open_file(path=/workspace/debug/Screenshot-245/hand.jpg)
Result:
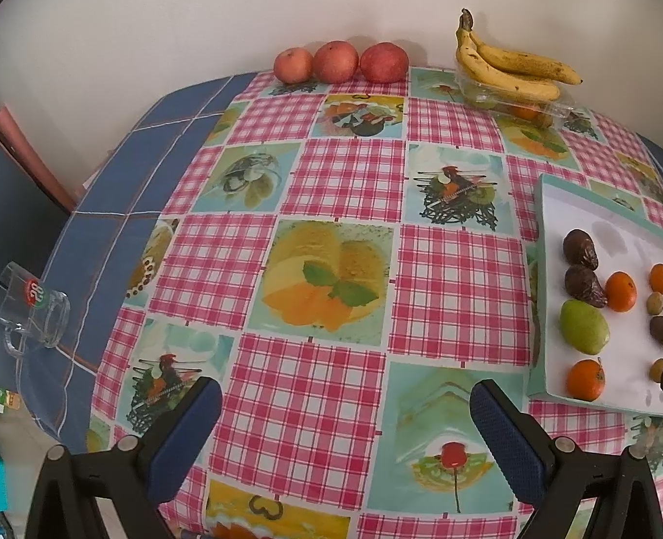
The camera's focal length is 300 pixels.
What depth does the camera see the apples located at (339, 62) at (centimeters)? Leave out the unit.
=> 39.9
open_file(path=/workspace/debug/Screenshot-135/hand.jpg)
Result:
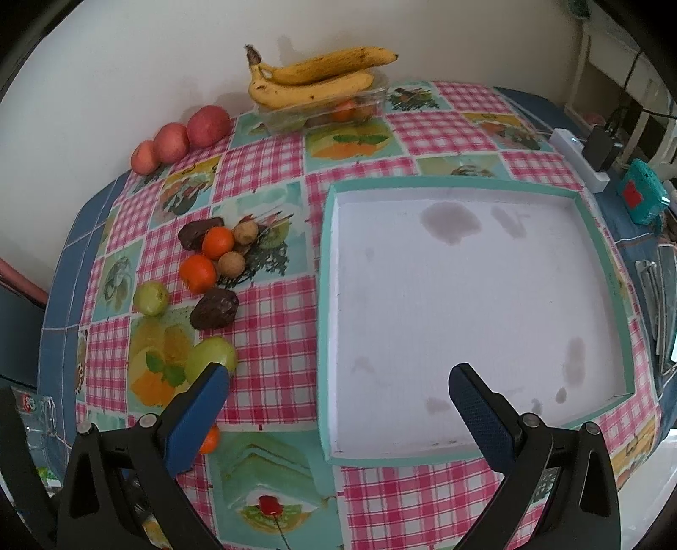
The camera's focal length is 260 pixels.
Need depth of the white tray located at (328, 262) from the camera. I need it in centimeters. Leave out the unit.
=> 21.2
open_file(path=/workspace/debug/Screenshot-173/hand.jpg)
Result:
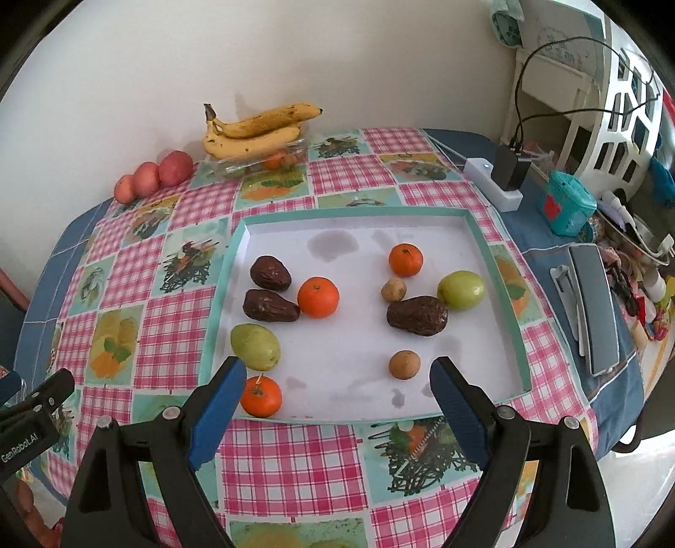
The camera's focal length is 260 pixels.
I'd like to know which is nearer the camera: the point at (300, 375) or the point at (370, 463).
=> point at (370, 463)
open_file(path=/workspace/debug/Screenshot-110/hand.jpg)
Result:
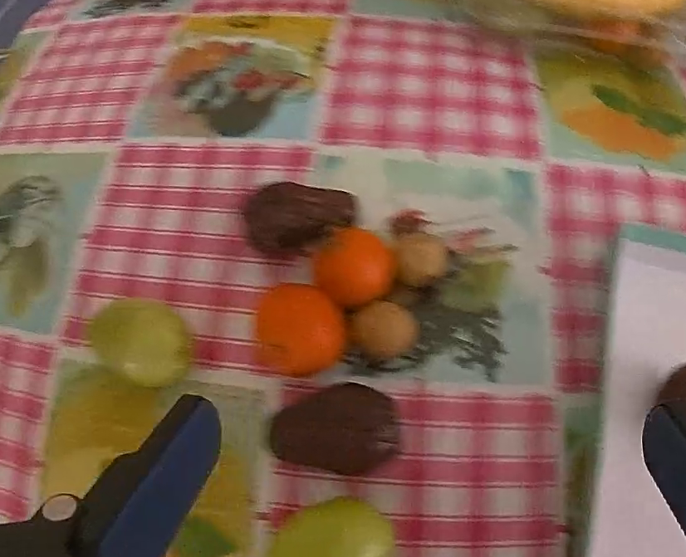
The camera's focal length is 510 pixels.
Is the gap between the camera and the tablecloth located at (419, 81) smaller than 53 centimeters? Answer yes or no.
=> Yes.
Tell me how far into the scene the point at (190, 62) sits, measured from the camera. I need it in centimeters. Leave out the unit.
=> 30.9
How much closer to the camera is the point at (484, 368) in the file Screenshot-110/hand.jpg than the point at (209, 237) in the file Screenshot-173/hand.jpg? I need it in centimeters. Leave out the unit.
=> 11.5
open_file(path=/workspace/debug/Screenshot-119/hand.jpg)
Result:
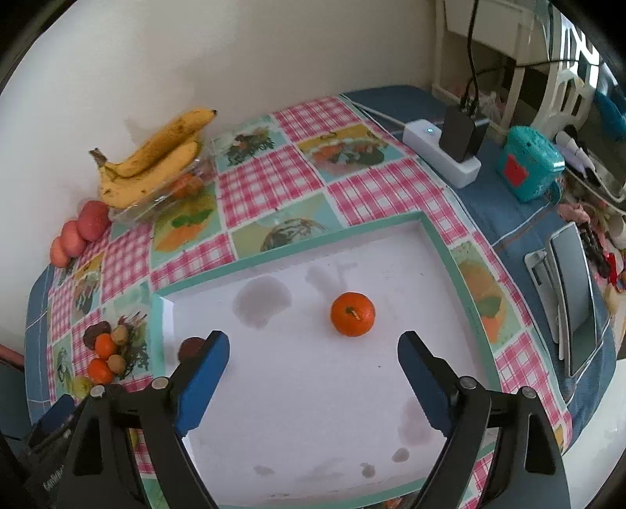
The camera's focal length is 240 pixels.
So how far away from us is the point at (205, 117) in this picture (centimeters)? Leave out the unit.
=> 26.4
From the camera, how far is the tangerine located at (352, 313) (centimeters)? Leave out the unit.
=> 18.2
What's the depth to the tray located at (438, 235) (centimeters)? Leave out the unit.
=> 19.9
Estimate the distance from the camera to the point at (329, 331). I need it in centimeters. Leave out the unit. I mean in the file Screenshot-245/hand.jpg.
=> 24.0
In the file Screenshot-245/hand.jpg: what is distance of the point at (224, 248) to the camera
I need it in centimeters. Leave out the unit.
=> 29.8
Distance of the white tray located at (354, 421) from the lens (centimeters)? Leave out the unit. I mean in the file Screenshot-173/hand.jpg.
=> 19.6
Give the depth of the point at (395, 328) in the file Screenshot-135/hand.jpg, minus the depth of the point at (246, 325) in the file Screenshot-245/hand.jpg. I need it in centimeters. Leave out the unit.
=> -5.3
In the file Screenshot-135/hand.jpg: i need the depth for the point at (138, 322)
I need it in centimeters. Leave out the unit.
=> 24.8
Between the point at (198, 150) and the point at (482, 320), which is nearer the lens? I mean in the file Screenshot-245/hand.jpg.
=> point at (482, 320)
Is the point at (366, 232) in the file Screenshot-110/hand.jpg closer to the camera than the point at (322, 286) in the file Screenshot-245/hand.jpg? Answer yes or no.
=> Yes.
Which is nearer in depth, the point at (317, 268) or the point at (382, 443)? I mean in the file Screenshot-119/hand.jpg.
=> point at (382, 443)
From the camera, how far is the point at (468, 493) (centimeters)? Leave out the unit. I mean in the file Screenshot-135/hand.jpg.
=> 13.6
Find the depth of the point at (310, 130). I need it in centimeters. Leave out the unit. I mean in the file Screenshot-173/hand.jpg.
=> 49.2
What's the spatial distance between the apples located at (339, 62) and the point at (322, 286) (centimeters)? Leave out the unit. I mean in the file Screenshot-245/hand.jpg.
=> 37.5
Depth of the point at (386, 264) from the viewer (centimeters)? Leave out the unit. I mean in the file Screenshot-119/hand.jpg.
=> 22.6
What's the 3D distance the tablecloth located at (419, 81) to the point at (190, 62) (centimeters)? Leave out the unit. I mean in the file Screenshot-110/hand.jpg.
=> 15.3
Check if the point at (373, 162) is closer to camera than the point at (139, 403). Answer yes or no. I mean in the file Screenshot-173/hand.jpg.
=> No.
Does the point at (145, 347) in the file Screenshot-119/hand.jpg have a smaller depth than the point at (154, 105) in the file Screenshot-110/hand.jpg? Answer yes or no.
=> Yes.
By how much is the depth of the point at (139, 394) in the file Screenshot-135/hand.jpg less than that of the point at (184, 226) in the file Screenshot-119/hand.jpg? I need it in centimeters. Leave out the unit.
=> 7.5
